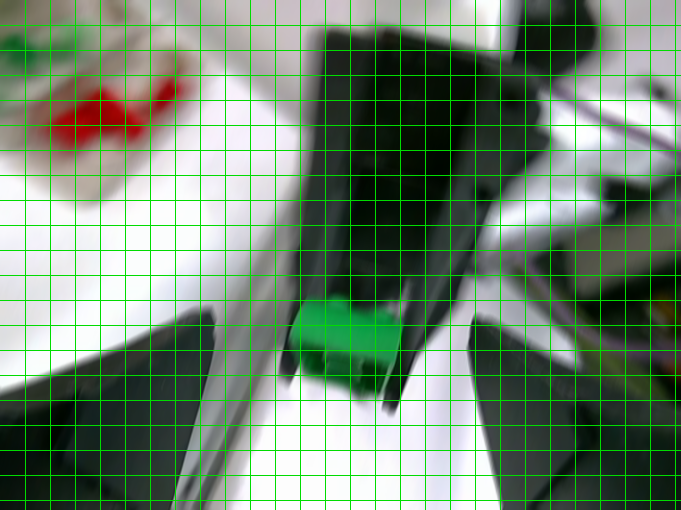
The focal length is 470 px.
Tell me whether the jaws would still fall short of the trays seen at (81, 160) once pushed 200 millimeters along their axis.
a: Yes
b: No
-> a
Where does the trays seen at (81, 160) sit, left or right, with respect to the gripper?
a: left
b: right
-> a
